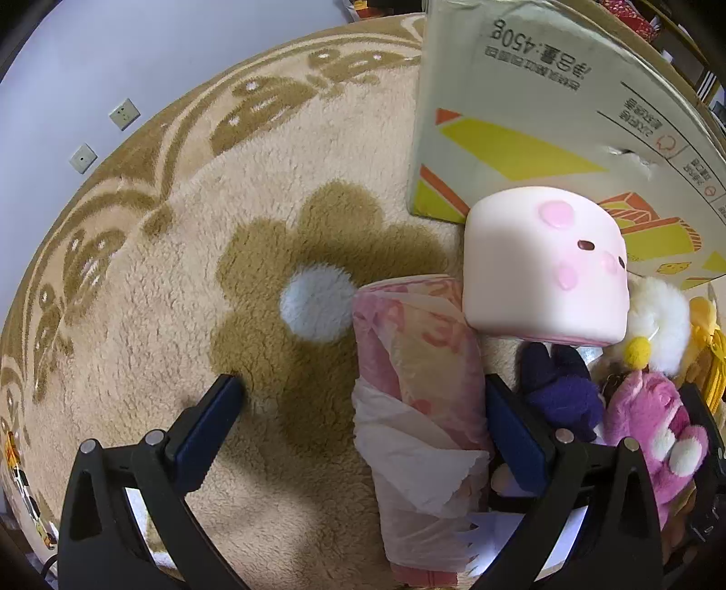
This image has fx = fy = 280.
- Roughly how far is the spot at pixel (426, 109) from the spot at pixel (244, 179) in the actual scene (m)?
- about 0.113 metres
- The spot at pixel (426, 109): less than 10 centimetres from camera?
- yes
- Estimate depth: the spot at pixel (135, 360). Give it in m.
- about 0.112 metres
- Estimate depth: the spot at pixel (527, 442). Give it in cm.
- about 6.4 centimetres
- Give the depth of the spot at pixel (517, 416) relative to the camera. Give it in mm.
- about 75 millimetres
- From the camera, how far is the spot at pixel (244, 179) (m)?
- about 0.140 metres
